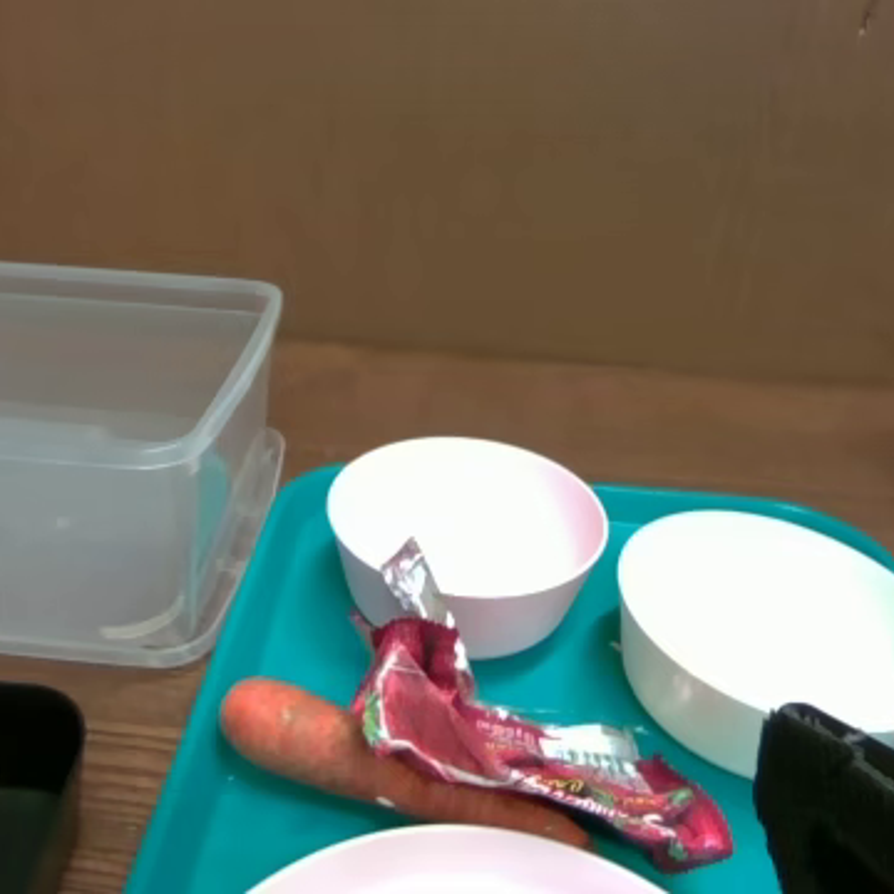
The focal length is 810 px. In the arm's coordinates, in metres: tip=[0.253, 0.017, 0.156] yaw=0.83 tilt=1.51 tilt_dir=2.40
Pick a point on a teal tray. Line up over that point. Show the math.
Teal tray: at (239, 820)
Going straight down, the gripper lands: below the image
Offset right in the image: about -0.035 m
Offset up in the image: about 0.103 m
Image right, in the arm's axes = (cos(yaw), sin(yaw)) = (cos(0.83), sin(0.83)) = (0.675, 0.738)
Image up, in the arm's axes = (-sin(yaw), cos(yaw)) = (-0.738, 0.675)
Move = offset right * image right + offset up * image up = -0.035 * (0.675, 0.738) + 0.103 * (-0.738, 0.675) = (-0.100, 0.044) m
Target = tip + move = (0.253, 0.017) + (-0.100, 0.044) = (0.153, 0.061) m
Length of the move = sqrt((-0.100)^2 + 0.044^2) = 0.109 m
Lined up before the move (within 0.02 m)? 0.109 >= 0.02, so no
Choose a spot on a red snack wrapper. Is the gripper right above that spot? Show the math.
Red snack wrapper: at (577, 766)
Going straight down, the gripper lands: below the image
Offset right in the image: about 0.074 m
Offset up in the image: about 0.111 m
Image right, in the arm's axes = (cos(yaw), sin(yaw)) = (cos(0.83), sin(0.83)) = (0.675, 0.738)
Image up, in the arm's axes = (-sin(yaw), cos(yaw)) = (-0.738, 0.675)
Move = offset right * image right + offset up * image up = 0.074 * (0.675, 0.738) + 0.111 * (-0.738, 0.675) = (-0.032, 0.130) m
Target = tip + move = (0.253, 0.017) + (-0.032, 0.130) = (0.221, 0.147) m
Length of the move = sqrt((-0.032)^2 + 0.130^2) = 0.134 m
Lined up (within 0.02 m)? 0.134 >= 0.02, so no
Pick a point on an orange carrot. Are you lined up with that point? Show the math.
Orange carrot: at (289, 731)
Going straight down, the gripper lands: below the image
Offset right in the image: about -0.020 m
Offset up in the image: about 0.120 m
Image right, in the arm's axes = (cos(yaw), sin(yaw)) = (cos(0.83), sin(0.83)) = (0.675, 0.738)
Image up, in the arm's axes = (-sin(yaw), cos(yaw)) = (-0.738, 0.675)
Move = offset right * image right + offset up * image up = -0.020 * (0.675, 0.738) + 0.120 * (-0.738, 0.675) = (-0.102, 0.066) m
Target = tip + move = (0.253, 0.017) + (-0.102, 0.066) = (0.151, 0.083) m
Length of the move = sqrt((-0.102)^2 + 0.066^2) = 0.121 m
Lined up (within 0.02 m)? 0.121 >= 0.02, so no
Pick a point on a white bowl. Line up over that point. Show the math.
White bowl: at (776, 622)
Going straight down, the gripper lands: below the image
Offset right in the image: about 0.182 m
Offset up in the image: about 0.200 m
Image right, in the arm's axes = (cos(yaw), sin(yaw)) = (cos(0.83), sin(0.83)) = (0.675, 0.738)
Image up, in the arm's axes = (-sin(yaw), cos(yaw)) = (-0.738, 0.675)
Move = offset right * image right + offset up * image up = 0.182 * (0.675, 0.738) + 0.200 * (-0.738, 0.675) = (-0.025, 0.269) m
Target = tip + move = (0.253, 0.017) + (-0.025, 0.269) = (0.228, 0.286) m
Length of the move = sqrt((-0.025)^2 + 0.269^2) = 0.270 m
Lined up before the move (within 0.02 m)? 0.270 >= 0.02, so no
